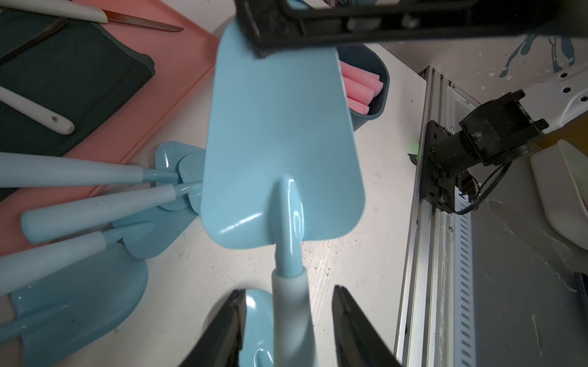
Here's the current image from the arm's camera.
Operator: Which side of the image, left or right, is farther from the grey-blue box located at <384, 98>?
Robot: left
Operator: If the photo were rotated a quarter turn clockwise, would the grey-blue box located at <384, 98> end up nearer the bottom or top?
Robot: bottom
Operator: Suppose a depth sensor read the held shovel located at <280, 142> as exactly as far away as the pink-handled shovels located at <359, 86>, and the reading for the pink-handled shovels located at <359, 86> was accurate. Was the reading for the held shovel located at <280, 142> too low or too high?
Robot: too high
Operator: Turn the image upside down: which of the held shovel located at <280, 142> or the pink-handled shovels located at <359, 86> would now appear higher?
Robot: the held shovel
Operator: If the camera's view of one object were obstructed by the other after lining them up, which would be doing the obstructing, the held shovel located at <280, 142> or the pink-handled shovels located at <359, 86>?
Robot: the held shovel
